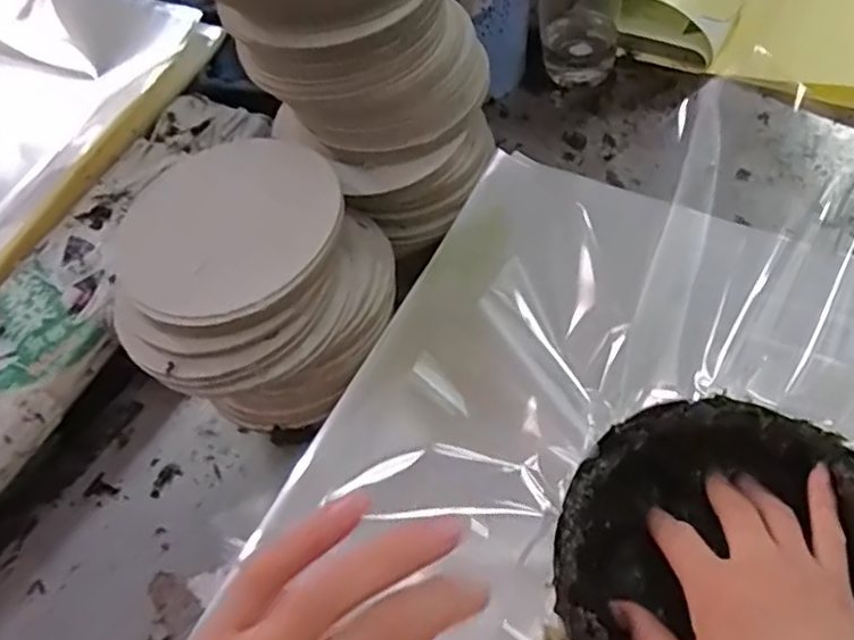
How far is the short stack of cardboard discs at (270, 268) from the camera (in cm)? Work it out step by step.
Opposite edges: (251, 138), (251, 431)
Actual size: about 20.4 cm
Apparent size = 431 - 138 = 293 px
Focal length: about 710 px
Distance = focal length * actual size / apparent size = 710 * 20.4 / 293 = 49.4 cm
